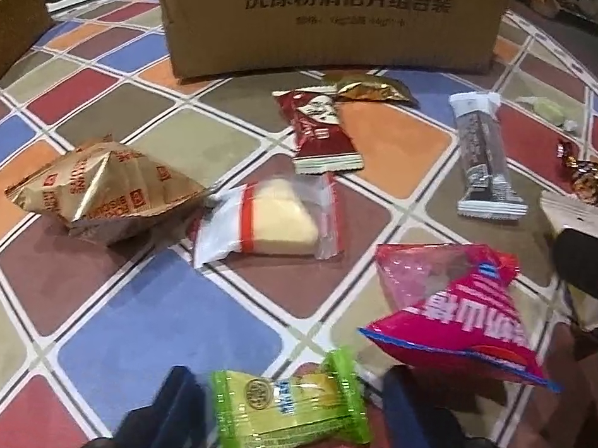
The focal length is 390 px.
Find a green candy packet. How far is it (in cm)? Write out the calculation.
Position in the image: (290, 417)
Endpoints: (216, 423), (362, 396)
Span in pixels = sqrt((362 - 216)^2 + (423 - 396)^2) = 148 px
Actual span: about 4.4 cm
Distance = focal length * actual span / span in pixels = 390 * 4.4 / 148 = 11.6 cm
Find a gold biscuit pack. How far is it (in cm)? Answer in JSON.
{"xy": [104, 190], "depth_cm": 13.0}
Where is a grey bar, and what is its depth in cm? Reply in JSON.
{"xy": [483, 155], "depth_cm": 16.1}
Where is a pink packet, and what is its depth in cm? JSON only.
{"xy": [458, 319], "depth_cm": 9.6}
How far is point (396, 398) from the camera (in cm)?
10.3
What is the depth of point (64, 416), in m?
0.116
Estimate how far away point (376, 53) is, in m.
0.227
